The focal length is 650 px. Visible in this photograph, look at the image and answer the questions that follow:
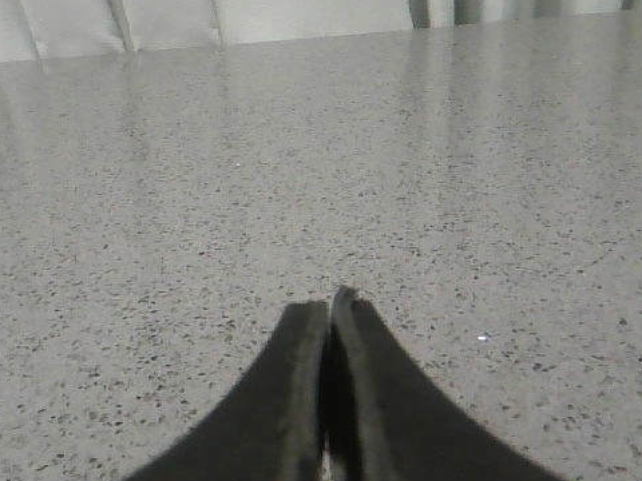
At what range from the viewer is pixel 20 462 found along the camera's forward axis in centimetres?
20.1

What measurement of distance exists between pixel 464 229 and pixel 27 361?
18.6 centimetres

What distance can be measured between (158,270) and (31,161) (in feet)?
0.589

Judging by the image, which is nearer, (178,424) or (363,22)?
(178,424)

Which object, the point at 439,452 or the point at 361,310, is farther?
the point at 361,310

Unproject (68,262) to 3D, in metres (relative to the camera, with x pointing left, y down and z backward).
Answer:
(0.114, 0.010, -0.300)

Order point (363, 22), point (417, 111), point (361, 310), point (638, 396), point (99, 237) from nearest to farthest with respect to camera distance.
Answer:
point (361, 310) < point (638, 396) < point (99, 237) < point (417, 111) < point (363, 22)

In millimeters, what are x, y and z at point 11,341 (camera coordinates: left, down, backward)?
(116, 38, -253)

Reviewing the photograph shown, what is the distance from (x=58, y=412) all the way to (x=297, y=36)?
1.670ft

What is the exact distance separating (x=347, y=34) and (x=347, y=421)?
0.604 meters

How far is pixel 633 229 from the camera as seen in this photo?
0.943ft

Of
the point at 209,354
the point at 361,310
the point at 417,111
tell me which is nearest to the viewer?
the point at 361,310

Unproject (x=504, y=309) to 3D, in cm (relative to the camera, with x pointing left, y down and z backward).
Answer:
(-6.8, 2.5, -24.6)

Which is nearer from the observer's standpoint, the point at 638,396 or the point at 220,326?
the point at 638,396

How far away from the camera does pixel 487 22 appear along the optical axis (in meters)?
0.652

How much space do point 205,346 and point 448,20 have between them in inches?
20.60

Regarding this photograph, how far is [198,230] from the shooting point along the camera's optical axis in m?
0.317

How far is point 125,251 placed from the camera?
0.305 metres

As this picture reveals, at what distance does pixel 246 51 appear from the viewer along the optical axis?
0.619 meters

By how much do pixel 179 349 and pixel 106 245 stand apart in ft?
0.312

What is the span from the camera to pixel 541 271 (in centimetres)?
26.5

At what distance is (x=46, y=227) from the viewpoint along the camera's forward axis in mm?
332

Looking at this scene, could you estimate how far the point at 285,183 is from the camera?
356mm
